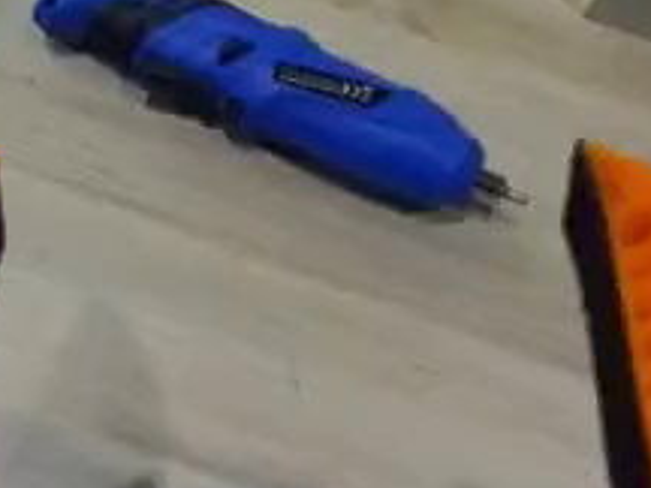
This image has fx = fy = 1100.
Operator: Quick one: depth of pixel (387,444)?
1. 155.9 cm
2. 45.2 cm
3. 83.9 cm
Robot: 2
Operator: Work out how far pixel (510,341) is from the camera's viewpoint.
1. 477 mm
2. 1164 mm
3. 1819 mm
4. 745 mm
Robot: 1
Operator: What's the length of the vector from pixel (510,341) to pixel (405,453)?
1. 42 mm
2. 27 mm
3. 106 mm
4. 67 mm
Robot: 4
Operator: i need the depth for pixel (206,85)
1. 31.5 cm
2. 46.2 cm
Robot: 2
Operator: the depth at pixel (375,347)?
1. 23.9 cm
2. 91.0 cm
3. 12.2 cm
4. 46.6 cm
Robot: 4
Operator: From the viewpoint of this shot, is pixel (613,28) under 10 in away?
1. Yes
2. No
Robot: 2
